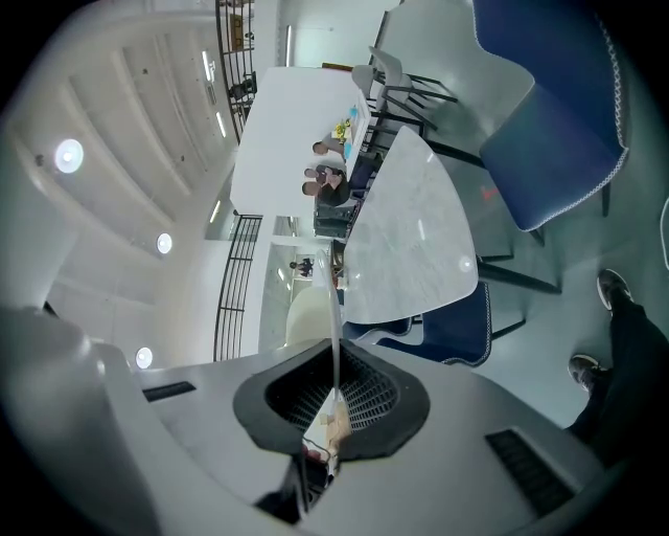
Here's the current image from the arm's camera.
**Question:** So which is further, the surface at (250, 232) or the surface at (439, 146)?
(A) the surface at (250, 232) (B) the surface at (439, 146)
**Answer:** (A) the surface at (250, 232)

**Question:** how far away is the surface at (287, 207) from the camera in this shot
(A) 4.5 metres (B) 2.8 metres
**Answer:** (A) 4.5 metres

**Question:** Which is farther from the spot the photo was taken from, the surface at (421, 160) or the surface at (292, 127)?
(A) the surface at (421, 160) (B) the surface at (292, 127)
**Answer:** (B) the surface at (292, 127)

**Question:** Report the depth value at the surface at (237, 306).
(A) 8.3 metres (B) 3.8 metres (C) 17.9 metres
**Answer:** (B) 3.8 metres

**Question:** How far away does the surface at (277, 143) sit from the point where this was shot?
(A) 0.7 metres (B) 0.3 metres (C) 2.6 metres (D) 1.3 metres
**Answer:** (C) 2.6 metres

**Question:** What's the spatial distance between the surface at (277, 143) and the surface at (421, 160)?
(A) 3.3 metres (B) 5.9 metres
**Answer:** (A) 3.3 metres

